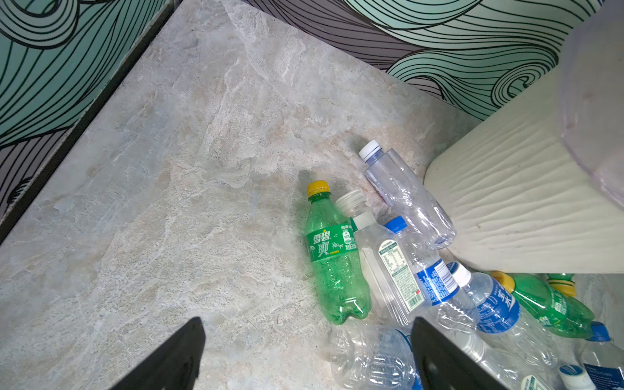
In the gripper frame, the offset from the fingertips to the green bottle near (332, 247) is 3.1 cm to the right, 7.0 cm down and 14.1 cm forward.
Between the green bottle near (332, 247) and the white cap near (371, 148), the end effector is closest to the green bottle.
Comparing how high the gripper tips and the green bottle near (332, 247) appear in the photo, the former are lower.
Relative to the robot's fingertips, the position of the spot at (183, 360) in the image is lower.
